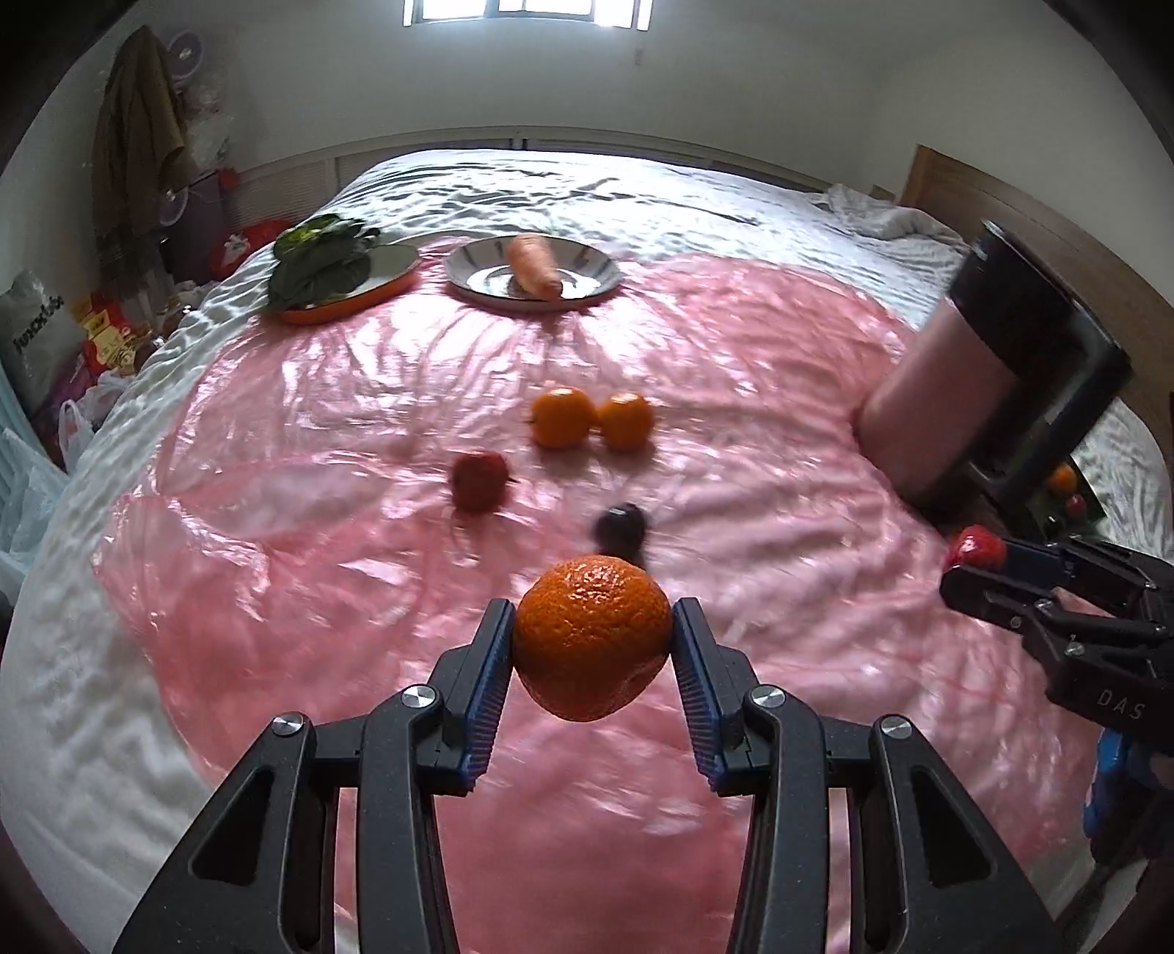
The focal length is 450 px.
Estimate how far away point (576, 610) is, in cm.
9.6
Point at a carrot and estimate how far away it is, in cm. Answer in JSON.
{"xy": [527, 253], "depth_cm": 40.3}
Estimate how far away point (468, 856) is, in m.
0.12
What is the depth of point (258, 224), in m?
1.31
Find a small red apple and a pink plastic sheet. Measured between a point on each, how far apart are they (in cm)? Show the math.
Small red apple: pixel (478, 475), depth ≈ 23.6 cm
Pink plastic sheet: pixel (291, 558), depth ≈ 19.2 cm
Difference in the image plane ≈ 10.2 cm
Depth difference = 23.6 - 19.2 = 4.4 cm
Total distance = √(difference in the image plane² + depth difference²) = √(10.2² + 4.4²) = 11.1 cm
